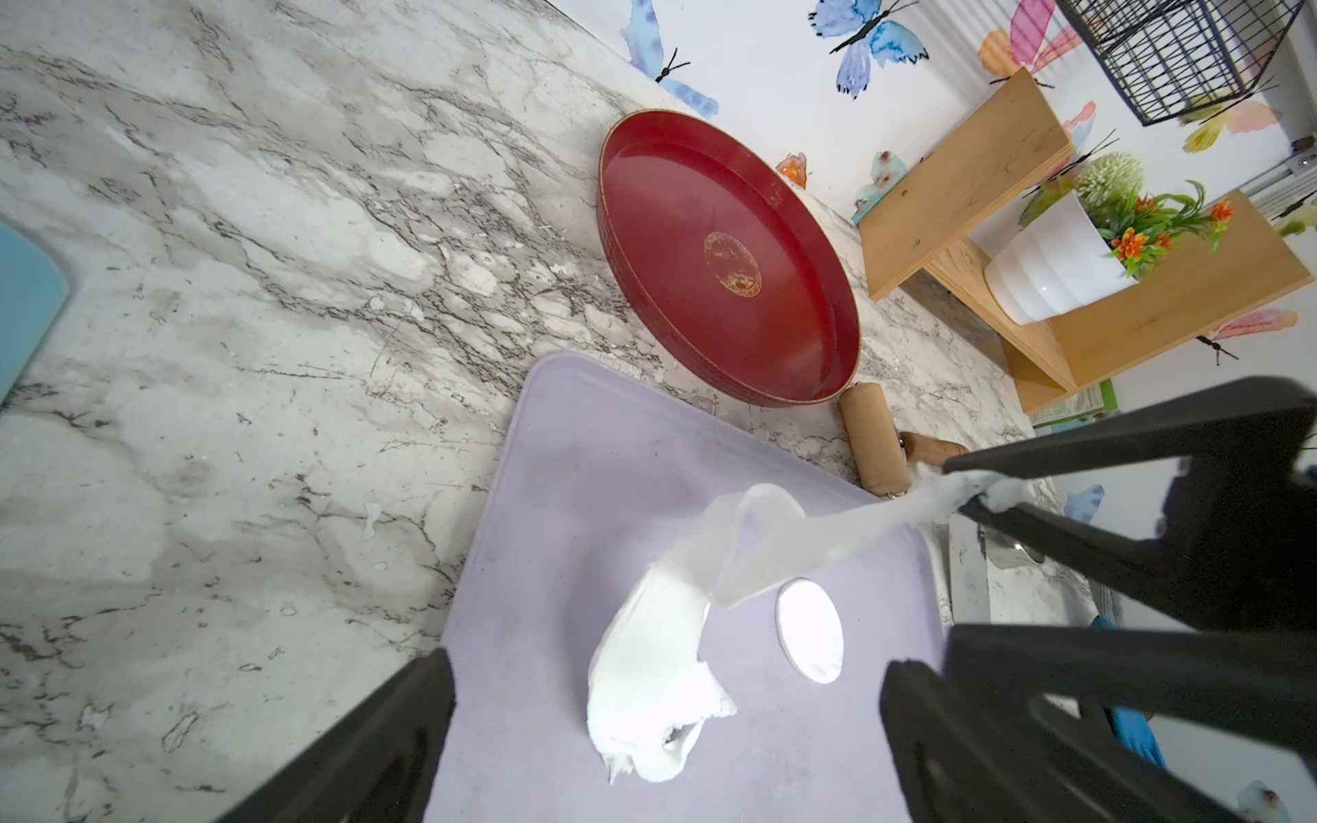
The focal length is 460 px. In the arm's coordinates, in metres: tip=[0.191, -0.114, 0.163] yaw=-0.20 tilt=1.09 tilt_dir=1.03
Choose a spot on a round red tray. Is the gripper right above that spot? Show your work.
Round red tray: at (729, 276)
Spot straight below the gripper: (482, 692)
Offset right in the picture ≈ 0.165 m
Offset up in the picture ≈ 0.323 m
Picture right, in the arm's axes = (cos(yaw), sin(yaw)) = (cos(-0.20), sin(-0.20)) = (0.980, -0.199)
Picture up, in the arm's axes = (-sin(yaw), cos(yaw)) = (0.199, 0.980)
Move = offset right · picture right + offset up · picture up = 0.165 · (0.980, -0.199) + 0.323 · (0.199, 0.980) = (0.226, 0.284) m
Goal = tip + move = (0.191, -0.114) + (0.226, 0.284) = (0.417, 0.170) m
Length of the move = √(0.226² + 0.284²) = 0.363 m
Lined up (within 0.02 m)? 0.363 ≥ 0.02, so no
